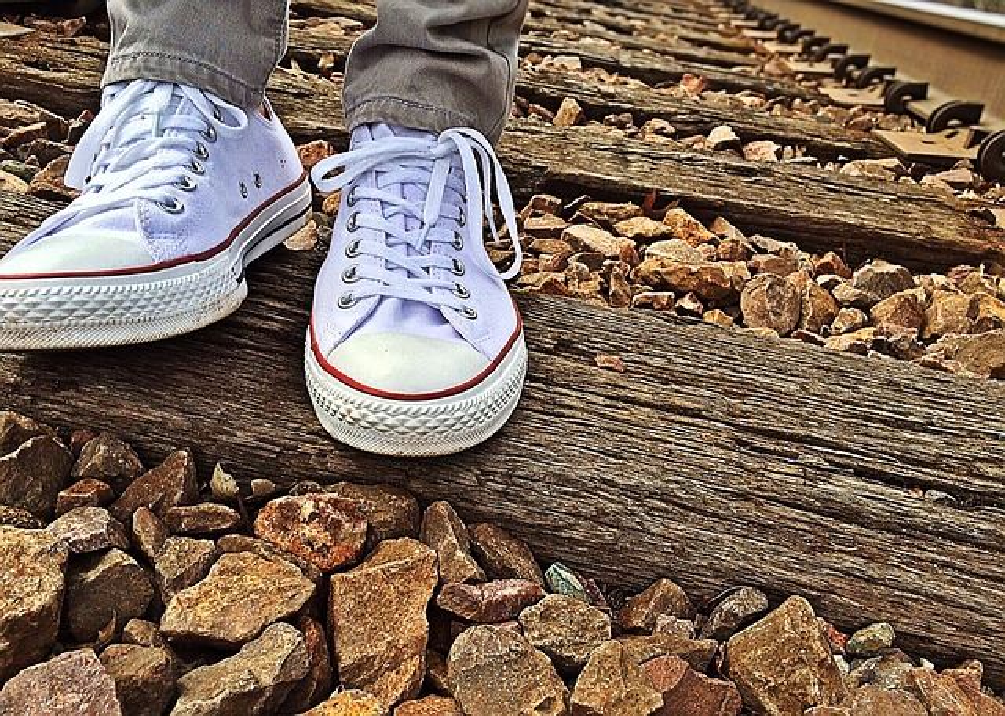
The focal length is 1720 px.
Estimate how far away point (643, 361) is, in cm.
96.5
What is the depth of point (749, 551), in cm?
87.3
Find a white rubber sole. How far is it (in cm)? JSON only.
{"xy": [418, 416], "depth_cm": 84.5}
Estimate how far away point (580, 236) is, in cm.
121.9
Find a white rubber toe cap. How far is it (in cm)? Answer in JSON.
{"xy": [407, 363], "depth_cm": 85.0}
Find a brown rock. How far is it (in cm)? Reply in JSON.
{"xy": [383, 619], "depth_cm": 80.2}
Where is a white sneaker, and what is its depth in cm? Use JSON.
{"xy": [413, 297], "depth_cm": 88.5}
